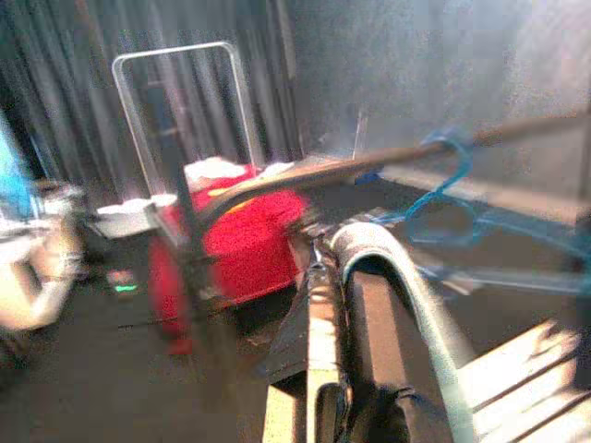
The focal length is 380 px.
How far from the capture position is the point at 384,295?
7.3 cm

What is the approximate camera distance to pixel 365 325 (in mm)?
70

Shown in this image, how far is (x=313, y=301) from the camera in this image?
74 mm

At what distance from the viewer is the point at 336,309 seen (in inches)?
2.91

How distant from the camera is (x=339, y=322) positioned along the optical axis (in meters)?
0.072

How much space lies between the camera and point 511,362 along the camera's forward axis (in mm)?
1198
